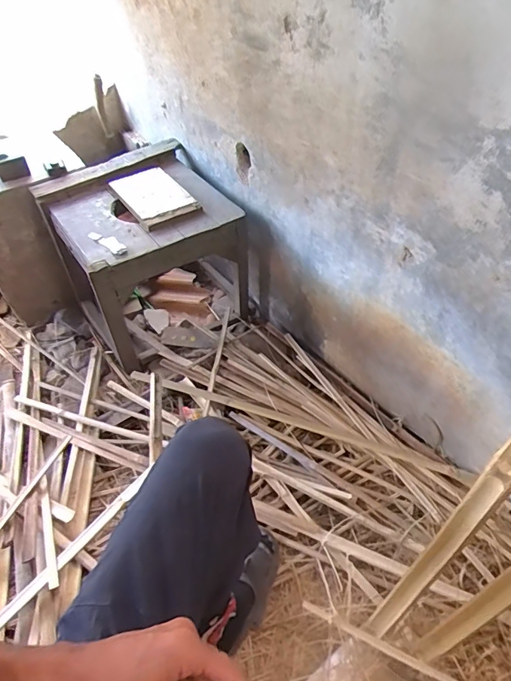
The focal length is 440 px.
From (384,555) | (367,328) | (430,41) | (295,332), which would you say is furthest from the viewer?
(295,332)

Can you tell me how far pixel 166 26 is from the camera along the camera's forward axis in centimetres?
106.2

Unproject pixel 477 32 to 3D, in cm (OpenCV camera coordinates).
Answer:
(28.3, -39.3, 55.8)

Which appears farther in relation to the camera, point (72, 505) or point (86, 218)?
point (86, 218)

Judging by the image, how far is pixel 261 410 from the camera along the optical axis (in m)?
1.11

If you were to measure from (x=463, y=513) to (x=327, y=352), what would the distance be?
611 millimetres

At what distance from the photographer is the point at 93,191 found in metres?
1.12

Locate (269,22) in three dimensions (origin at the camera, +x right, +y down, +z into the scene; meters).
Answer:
(0.025, -0.569, 0.782)

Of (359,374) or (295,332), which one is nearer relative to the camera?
(359,374)

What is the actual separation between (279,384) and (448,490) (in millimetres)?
459

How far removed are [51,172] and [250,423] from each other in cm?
81.1

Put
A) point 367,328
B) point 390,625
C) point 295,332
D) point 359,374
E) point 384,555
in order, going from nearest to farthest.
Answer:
point 390,625 < point 384,555 < point 367,328 < point 359,374 < point 295,332

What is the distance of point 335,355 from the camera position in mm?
1173

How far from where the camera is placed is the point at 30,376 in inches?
48.35

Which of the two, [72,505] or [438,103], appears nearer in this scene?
[438,103]

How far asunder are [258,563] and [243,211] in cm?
79.4

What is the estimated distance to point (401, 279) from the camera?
85.2 cm

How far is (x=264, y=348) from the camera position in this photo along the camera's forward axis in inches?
50.00

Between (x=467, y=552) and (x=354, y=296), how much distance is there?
0.58m

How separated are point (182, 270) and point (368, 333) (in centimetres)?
70.2

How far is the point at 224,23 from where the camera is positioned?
0.89 meters

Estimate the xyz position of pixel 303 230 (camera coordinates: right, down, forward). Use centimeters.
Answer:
(11.1, -25.5, 101.4)

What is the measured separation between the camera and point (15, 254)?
1185 millimetres
